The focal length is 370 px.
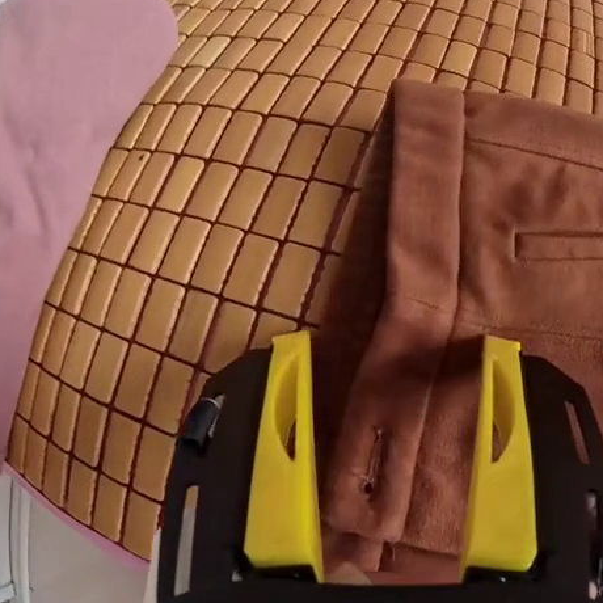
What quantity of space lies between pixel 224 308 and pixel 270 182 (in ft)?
0.272

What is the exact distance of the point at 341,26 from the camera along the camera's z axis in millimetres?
264

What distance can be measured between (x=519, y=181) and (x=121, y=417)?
26.6 centimetres

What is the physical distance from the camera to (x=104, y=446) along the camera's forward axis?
8.27 inches

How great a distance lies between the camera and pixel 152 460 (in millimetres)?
203

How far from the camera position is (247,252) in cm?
22.0

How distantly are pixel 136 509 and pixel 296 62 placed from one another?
0.324 metres

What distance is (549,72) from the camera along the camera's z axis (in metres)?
0.221

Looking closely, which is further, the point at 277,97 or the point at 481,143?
the point at 277,97

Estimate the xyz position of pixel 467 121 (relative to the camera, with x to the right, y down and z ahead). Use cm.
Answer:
(8.5, -10.2, 17.6)

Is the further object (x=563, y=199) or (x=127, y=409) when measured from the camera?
(x=127, y=409)

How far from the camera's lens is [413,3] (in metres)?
0.262

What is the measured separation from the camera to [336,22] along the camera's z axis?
0.266m

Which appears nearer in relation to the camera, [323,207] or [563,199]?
[563,199]

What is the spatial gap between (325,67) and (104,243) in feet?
0.658

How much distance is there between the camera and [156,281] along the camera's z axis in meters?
0.229

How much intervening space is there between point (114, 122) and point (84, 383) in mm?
172

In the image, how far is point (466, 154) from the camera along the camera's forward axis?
6.90 inches

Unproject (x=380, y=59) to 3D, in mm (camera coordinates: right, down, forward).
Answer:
(49, -185, 245)

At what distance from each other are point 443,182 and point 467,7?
235mm

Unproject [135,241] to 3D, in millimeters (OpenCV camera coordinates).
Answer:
(-112, -40, 240)
